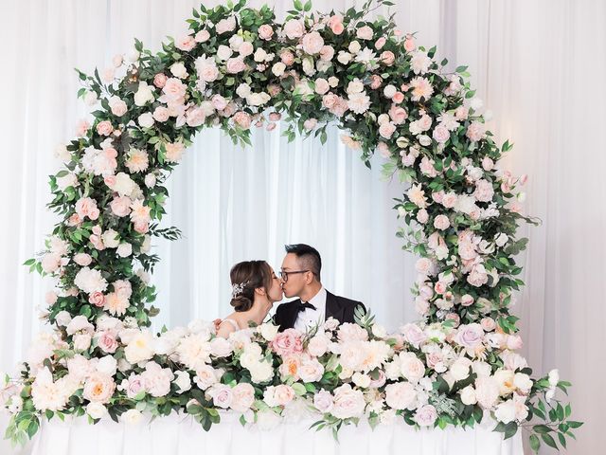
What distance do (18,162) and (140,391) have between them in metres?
1.85

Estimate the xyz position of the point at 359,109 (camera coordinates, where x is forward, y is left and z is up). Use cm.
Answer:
(330, -26, 54)

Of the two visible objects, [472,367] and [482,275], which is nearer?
[472,367]

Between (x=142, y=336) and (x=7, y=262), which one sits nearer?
(x=142, y=336)

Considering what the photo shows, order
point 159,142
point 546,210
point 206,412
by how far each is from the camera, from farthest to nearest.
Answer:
1. point 546,210
2. point 159,142
3. point 206,412

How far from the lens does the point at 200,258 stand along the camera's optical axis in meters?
3.79

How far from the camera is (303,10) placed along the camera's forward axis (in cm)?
336

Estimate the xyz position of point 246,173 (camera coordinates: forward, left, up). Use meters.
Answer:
(3.82, 0.30, 0.28)

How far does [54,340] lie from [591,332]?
9.13ft

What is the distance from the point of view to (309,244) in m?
3.82

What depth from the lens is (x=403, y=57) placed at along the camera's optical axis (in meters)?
3.40

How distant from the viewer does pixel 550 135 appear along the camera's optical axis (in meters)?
3.98

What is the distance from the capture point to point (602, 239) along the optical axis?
3.93m

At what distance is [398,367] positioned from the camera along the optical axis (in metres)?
2.44

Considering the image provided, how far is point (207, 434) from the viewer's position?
7.94 ft

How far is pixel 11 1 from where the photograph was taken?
3.75 metres

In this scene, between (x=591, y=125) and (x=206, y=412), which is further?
(x=591, y=125)

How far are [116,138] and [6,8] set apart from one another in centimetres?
117

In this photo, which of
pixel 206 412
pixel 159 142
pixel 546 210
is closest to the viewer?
pixel 206 412

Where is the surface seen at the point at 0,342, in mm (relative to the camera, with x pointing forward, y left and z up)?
(3648, 1529, -582)

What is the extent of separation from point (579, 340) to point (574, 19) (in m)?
1.78

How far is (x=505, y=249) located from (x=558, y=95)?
42.5 inches

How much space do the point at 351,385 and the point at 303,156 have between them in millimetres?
1629
